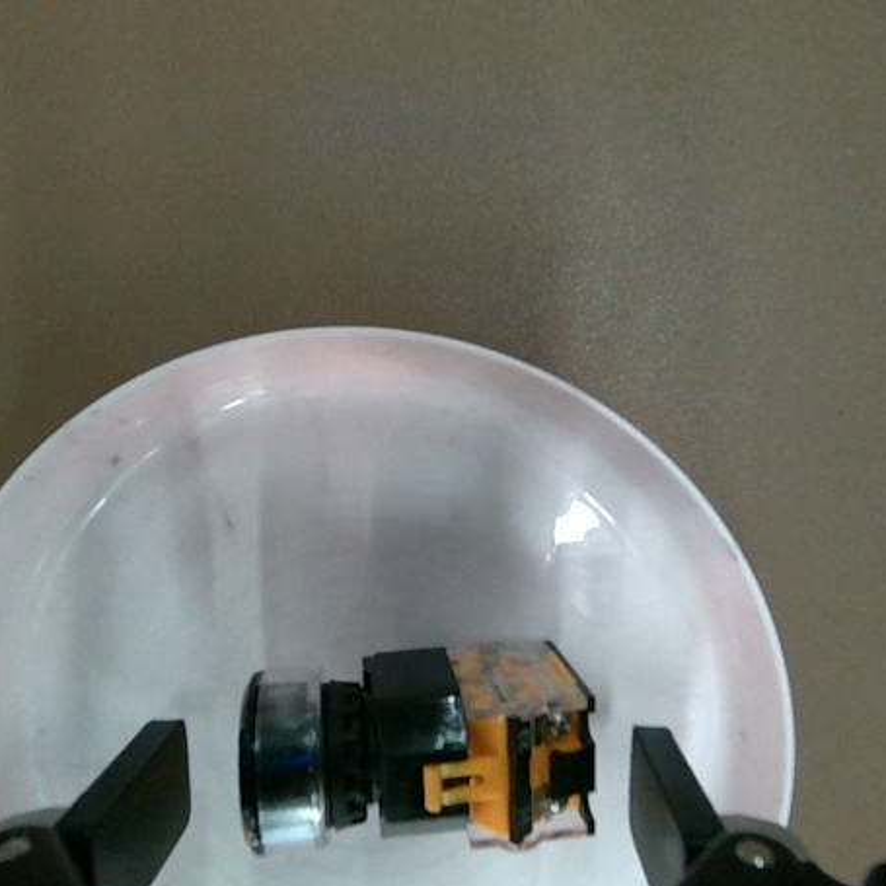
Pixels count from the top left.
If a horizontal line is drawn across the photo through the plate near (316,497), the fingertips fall below it.
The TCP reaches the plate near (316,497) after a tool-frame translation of 2.2 cm left, 5.3 cm up and 1.0 cm forward.
